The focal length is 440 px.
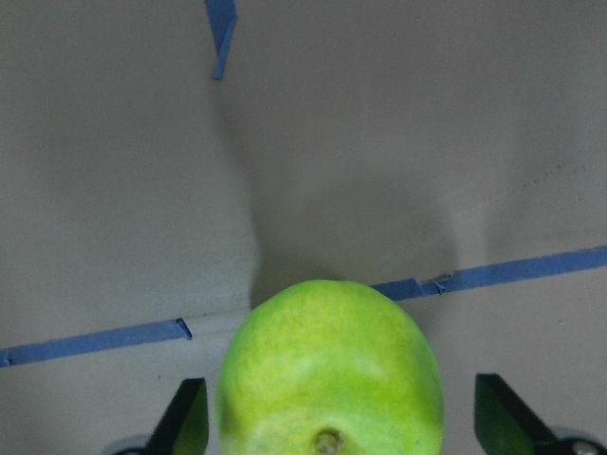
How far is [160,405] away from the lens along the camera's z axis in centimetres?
21.4

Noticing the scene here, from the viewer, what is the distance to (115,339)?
0.200 meters

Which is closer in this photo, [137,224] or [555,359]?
[137,224]

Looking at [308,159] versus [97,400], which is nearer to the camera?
[308,159]

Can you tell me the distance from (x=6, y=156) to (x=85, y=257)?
4.9 centimetres

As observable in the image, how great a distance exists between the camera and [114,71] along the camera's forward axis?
15.9 centimetres

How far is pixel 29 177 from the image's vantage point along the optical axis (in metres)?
0.174

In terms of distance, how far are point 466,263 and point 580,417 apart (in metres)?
0.107

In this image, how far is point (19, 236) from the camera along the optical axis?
183 millimetres

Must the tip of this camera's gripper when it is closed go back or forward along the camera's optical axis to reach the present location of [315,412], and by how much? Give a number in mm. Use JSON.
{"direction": "back", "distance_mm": 28}

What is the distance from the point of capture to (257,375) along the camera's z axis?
13.8cm

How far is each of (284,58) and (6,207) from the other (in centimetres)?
12.7

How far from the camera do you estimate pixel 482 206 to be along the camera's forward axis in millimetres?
174

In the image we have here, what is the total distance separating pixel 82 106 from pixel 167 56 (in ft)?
0.124

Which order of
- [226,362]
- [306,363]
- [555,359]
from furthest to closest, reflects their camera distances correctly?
[555,359], [226,362], [306,363]

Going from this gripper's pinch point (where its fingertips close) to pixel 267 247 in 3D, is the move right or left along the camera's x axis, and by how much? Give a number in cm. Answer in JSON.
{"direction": "left", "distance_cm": 2.7}

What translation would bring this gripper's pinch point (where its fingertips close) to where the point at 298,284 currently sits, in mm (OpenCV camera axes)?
(-14, -36, 5)

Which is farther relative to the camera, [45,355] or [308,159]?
[45,355]

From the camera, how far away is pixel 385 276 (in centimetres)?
18.6

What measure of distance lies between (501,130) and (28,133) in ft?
0.583

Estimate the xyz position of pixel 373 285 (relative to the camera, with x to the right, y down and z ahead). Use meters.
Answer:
(0.029, 0.025, 0.188)

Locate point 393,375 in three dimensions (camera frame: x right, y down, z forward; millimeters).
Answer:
(26, 44, 131)

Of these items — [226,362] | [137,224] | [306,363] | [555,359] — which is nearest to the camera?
[306,363]

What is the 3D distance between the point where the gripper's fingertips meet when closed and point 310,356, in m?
0.034

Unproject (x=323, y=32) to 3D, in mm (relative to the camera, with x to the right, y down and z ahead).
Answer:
(6, -67, 153)

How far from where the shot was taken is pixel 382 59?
15.5 cm

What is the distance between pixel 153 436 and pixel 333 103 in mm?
120
